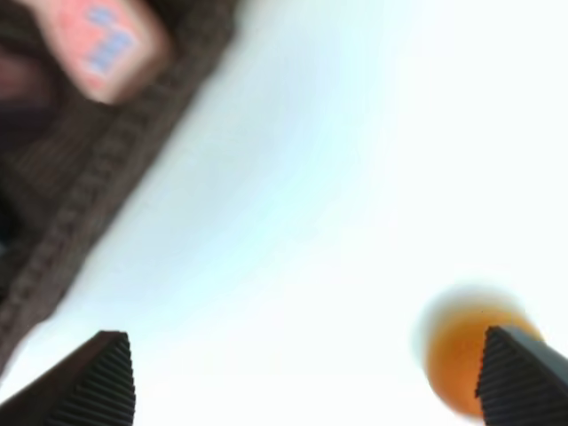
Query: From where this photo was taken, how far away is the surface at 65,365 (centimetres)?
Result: 10.2 centimetres
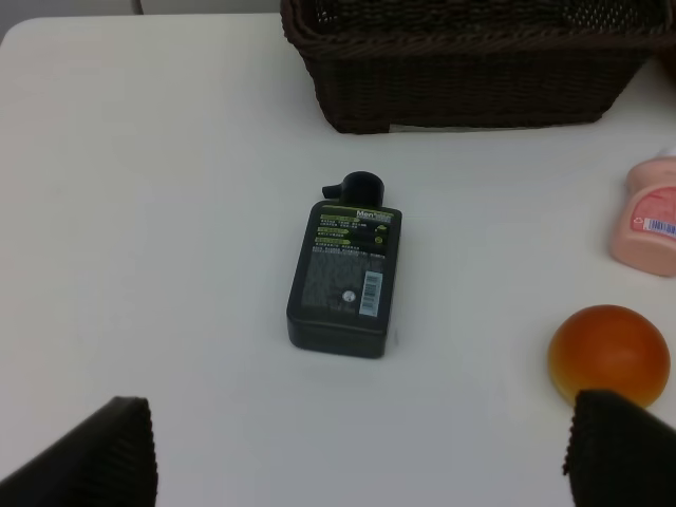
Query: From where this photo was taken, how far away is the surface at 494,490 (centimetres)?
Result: 36.9 centimetres
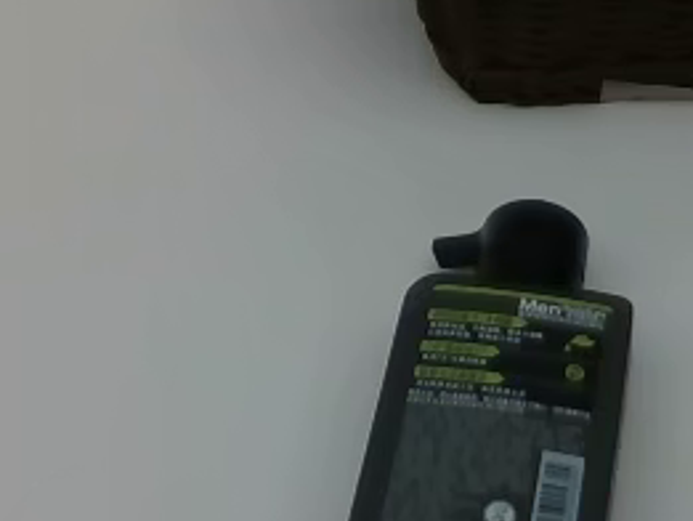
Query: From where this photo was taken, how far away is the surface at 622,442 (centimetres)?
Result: 43.7 centimetres
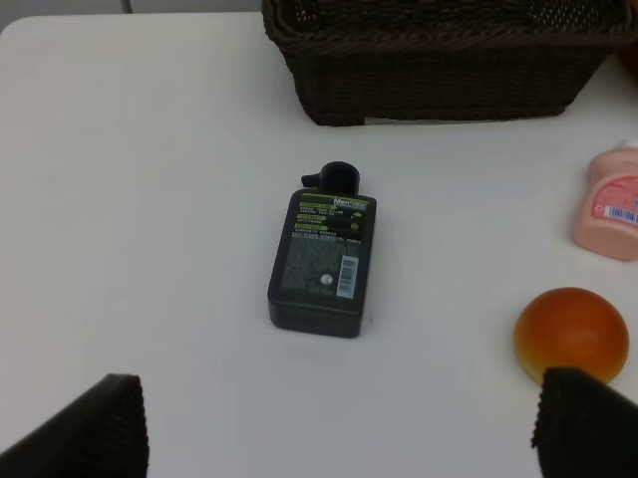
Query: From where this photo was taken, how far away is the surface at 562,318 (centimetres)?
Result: 36.6 centimetres
